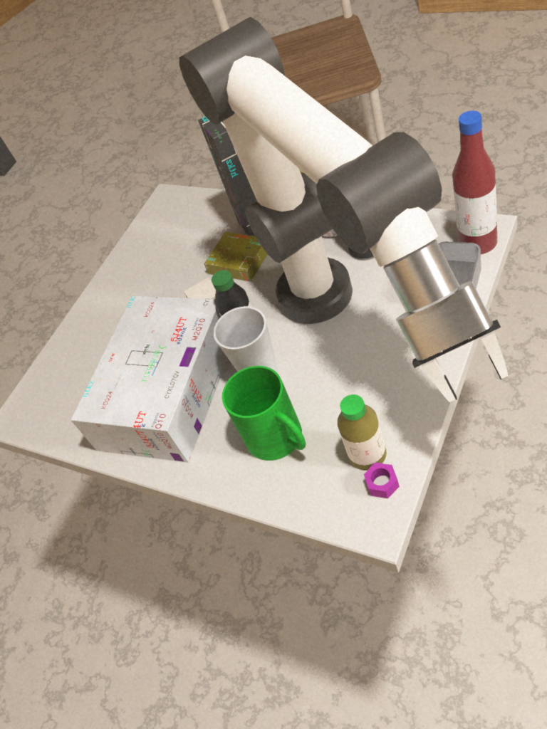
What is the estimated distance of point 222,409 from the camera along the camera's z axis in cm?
110.5

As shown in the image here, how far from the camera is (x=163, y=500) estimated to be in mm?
1976

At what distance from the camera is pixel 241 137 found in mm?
951

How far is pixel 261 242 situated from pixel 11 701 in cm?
131.8

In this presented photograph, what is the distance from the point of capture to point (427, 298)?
0.777 metres

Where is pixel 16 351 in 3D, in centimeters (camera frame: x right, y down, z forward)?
(-85.7, -4.4, 248.3)

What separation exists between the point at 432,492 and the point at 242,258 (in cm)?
84.6

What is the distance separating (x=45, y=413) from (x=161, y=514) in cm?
82.5

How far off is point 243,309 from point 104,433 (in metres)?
0.265

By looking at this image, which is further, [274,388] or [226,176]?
[226,176]

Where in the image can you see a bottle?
(474, 186)

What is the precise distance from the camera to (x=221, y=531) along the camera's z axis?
187.6 cm

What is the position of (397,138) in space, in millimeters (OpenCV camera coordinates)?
(128, -234, 769)

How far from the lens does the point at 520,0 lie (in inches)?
113.75

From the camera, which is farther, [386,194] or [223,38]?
[223,38]

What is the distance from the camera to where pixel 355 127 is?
2.746 metres

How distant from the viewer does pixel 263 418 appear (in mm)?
951

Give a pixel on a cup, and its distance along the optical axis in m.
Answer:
(242, 333), 1.101 m
